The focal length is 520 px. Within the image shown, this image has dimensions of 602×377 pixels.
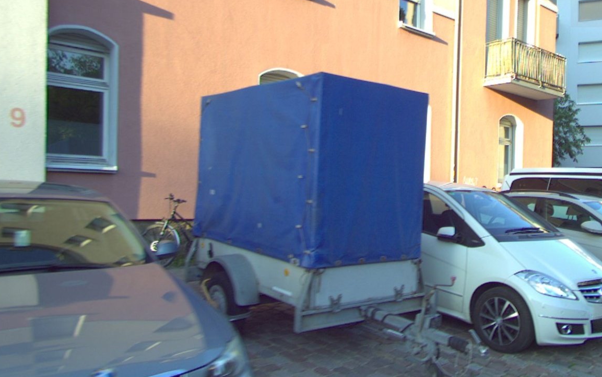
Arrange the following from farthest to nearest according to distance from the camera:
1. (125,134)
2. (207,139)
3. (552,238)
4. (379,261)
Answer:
(125,134)
(207,139)
(552,238)
(379,261)

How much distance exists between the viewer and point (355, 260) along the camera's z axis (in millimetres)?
4409

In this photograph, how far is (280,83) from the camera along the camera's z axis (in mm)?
4618

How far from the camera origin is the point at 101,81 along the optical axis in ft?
27.8

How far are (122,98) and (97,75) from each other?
1.94ft

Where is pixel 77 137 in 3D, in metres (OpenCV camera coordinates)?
(-3.46, -0.76, 8.37)

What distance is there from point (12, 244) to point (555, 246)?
5137 mm

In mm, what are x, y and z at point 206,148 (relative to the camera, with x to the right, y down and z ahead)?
(-1029, -418, 5825)

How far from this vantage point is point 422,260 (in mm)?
4933

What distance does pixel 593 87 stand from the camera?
34.7m

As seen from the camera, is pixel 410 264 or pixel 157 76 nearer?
pixel 410 264

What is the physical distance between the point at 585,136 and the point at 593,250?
34.2 m

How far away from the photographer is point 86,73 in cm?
841

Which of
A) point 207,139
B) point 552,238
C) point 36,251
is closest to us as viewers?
point 36,251

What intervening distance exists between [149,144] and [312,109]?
16.5 feet

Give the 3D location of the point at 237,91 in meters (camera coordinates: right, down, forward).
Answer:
(-0.62, -0.93, 5.26)

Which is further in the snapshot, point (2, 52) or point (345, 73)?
point (2, 52)

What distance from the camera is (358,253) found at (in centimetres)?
441

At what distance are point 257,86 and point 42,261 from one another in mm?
2557

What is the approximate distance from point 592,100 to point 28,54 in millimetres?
36208

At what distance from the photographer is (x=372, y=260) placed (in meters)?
4.52

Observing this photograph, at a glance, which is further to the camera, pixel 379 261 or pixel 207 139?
pixel 207 139

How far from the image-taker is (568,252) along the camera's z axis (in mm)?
5005
